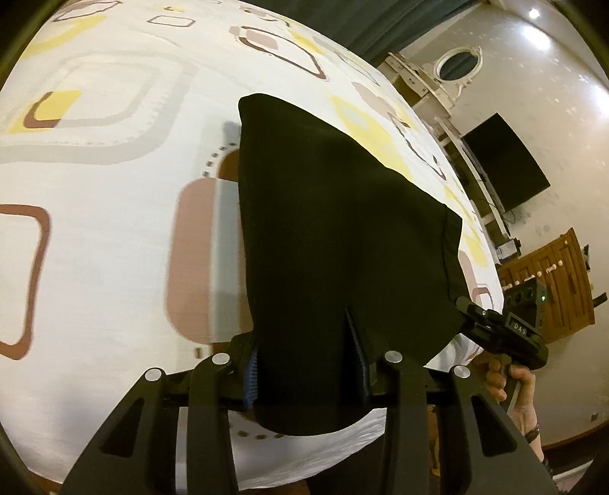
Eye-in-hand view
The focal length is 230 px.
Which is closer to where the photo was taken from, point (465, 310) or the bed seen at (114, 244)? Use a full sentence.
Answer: For point (465, 310) versus the bed seen at (114, 244), closer to the camera is the bed seen at (114, 244).
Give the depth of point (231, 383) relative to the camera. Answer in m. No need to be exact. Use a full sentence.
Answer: The camera is separated from point (231, 383) by 0.07 m.
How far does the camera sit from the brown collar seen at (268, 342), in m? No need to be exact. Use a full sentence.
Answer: I'd need a view that shows the brown collar, and this one doesn't.
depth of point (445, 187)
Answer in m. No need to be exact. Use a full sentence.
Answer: From the viewpoint of this photo, point (445, 187) is 0.59 m away.
